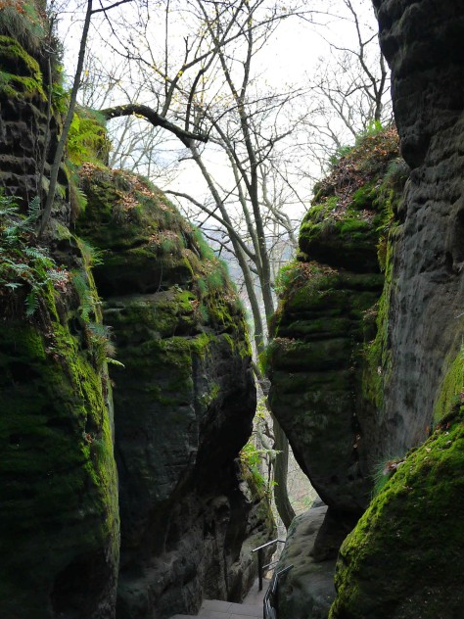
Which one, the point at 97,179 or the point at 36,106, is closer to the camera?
the point at 36,106

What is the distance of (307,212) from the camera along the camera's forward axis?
12.1 meters

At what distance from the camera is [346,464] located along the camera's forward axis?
10.2 metres

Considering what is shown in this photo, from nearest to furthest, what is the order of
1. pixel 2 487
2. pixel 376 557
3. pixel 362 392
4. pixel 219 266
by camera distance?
pixel 376 557 < pixel 2 487 < pixel 362 392 < pixel 219 266

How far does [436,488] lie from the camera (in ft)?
13.6

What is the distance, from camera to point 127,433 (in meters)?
11.2

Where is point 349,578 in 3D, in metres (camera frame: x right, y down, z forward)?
(0.72, 1.64, 4.45)

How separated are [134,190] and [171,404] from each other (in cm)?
358

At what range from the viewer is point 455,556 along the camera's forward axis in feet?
13.1

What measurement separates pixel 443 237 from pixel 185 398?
17.7 feet

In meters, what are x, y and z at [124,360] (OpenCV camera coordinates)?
(-1.64, 0.79, 11.34)

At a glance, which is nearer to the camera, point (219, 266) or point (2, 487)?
point (2, 487)

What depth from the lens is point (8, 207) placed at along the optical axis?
7.24 metres

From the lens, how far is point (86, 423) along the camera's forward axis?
23.7ft

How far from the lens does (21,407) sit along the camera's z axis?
664 centimetres

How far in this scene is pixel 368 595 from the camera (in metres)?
4.22

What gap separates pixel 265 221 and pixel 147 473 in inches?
522

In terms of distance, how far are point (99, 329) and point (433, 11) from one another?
15.1 feet

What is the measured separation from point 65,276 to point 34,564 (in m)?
2.78

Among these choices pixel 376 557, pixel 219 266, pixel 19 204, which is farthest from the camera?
pixel 219 266

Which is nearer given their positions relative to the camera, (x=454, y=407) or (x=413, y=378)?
(x=454, y=407)

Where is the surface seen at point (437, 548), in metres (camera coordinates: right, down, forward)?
(1.14, 1.33, 4.06)

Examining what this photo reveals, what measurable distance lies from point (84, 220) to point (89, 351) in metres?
4.04
